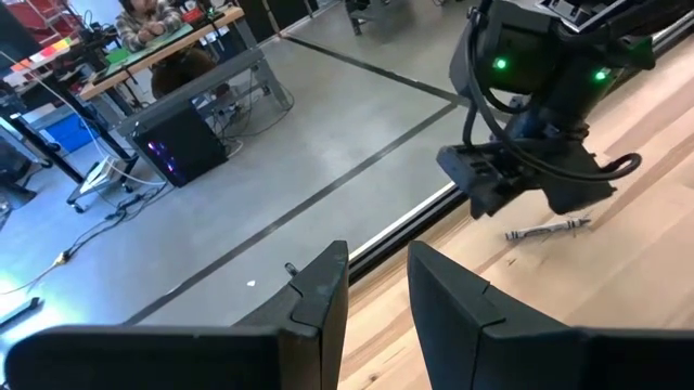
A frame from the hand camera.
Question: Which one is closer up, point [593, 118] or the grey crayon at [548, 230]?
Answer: the grey crayon at [548, 230]

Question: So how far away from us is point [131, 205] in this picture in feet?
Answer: 9.5 ft

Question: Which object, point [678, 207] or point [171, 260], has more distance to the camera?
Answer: point [171, 260]

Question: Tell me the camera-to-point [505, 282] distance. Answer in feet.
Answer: 1.3 ft

